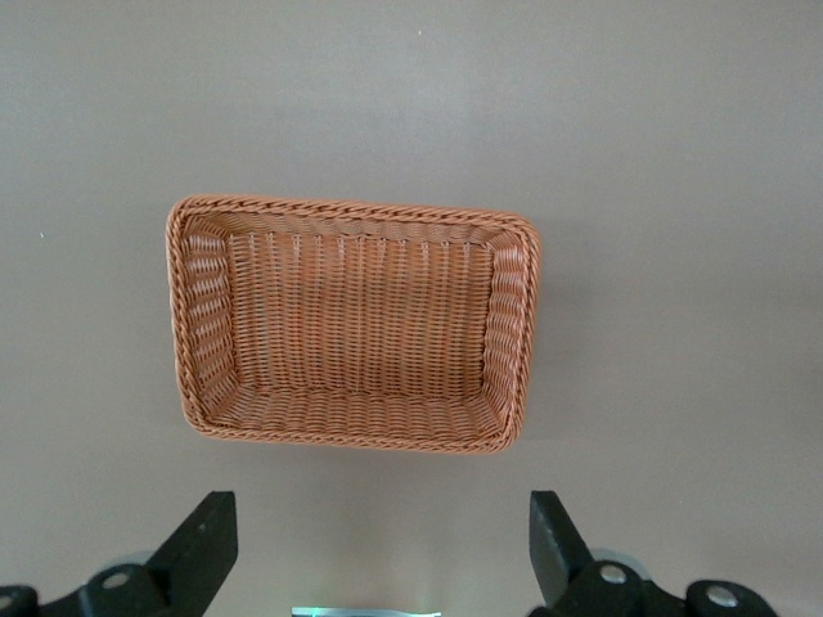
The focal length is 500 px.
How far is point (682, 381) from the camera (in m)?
0.551
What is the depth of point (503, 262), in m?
0.495
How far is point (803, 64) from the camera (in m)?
0.468
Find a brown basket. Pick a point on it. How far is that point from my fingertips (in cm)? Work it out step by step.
Where the fingertips would meet: at (384, 502), depth ≈ 16.4 cm
Brown basket: at (354, 321), depth ≈ 52.9 cm
Ahead = object depth - fingertip depth = 52.9 - 16.4 = 36.5 cm
Right of the fingertips ≈ -5.4 cm
Down from the fingertips ≈ -5.4 cm
Straight-line distance = √(ahead² + right² + down²) = √(36.5² + (-5.4)² + (-5.4)²) = 37.3 cm
